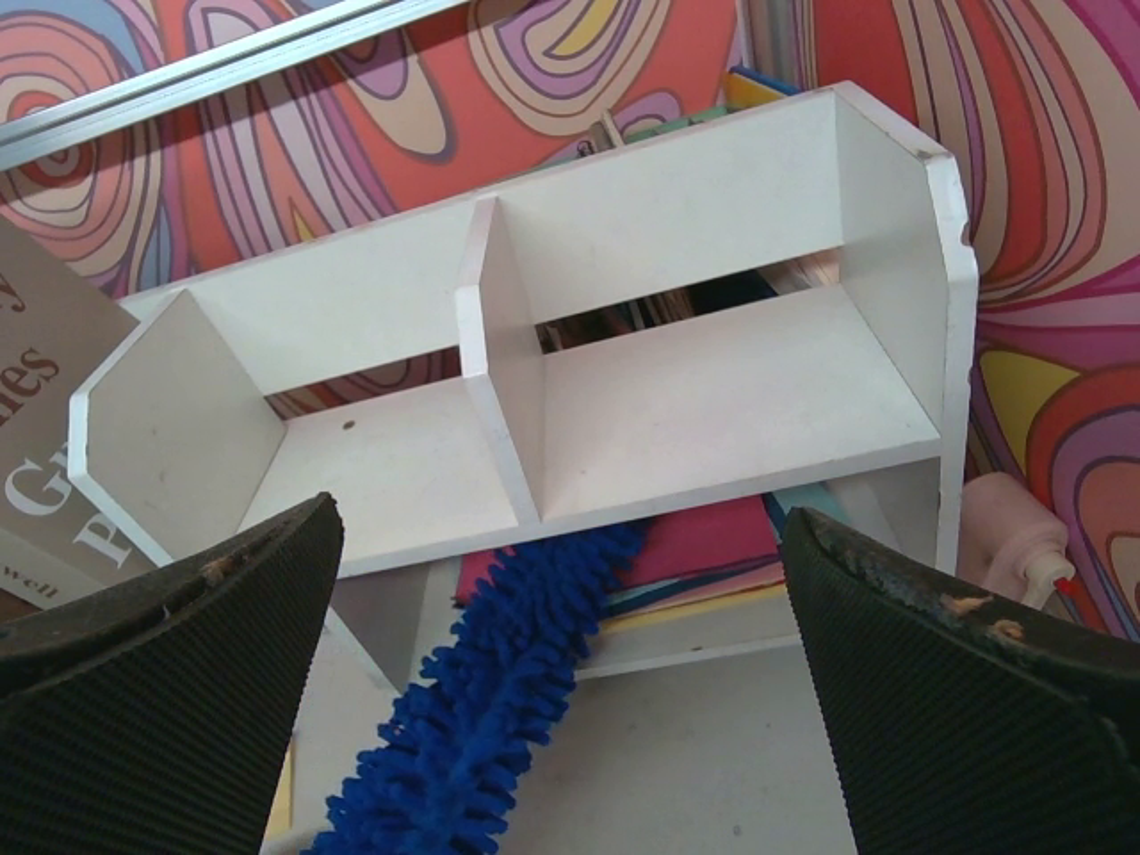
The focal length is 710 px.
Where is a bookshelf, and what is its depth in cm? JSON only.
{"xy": [832, 383], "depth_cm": 35.5}
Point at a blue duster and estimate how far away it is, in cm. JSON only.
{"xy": [430, 793], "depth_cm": 33.2}
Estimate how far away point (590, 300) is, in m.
0.416
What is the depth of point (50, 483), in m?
0.334
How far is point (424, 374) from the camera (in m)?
0.753
